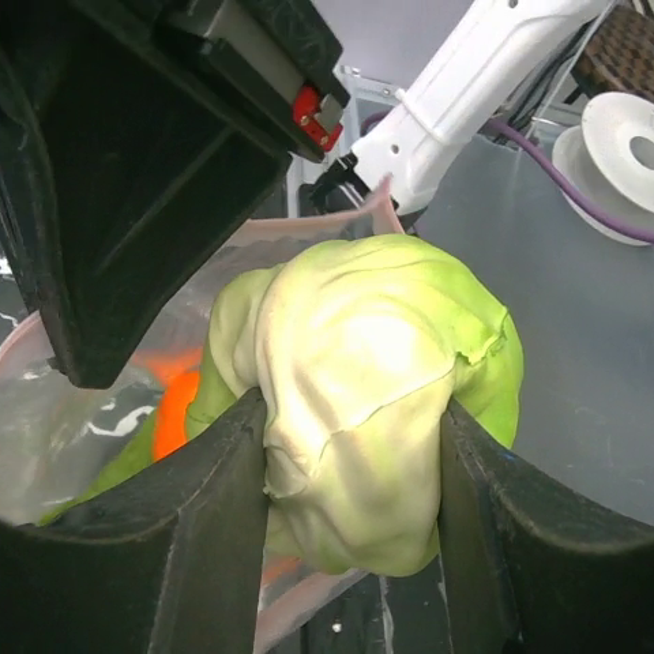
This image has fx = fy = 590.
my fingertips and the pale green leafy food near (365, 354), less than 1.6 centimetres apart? no
